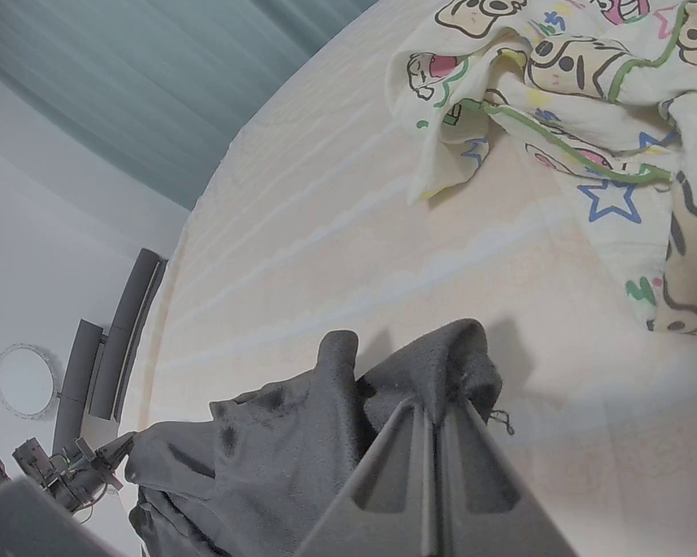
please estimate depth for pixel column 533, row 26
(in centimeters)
8.3
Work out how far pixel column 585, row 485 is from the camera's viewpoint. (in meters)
0.064
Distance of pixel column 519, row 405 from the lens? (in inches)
3.5
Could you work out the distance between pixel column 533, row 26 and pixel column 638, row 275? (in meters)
0.113
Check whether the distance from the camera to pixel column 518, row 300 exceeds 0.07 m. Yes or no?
yes
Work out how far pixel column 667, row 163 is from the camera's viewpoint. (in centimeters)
5.8
